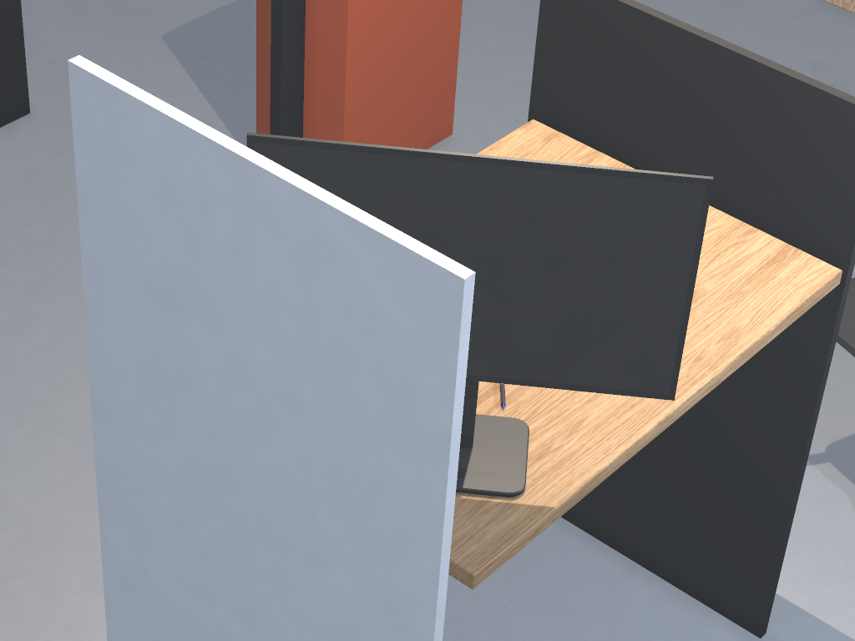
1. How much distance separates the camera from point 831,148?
around 3.19 metres
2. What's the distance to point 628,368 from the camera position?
around 2.74 metres
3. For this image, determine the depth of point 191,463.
around 2.85 metres
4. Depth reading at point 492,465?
around 2.84 metres
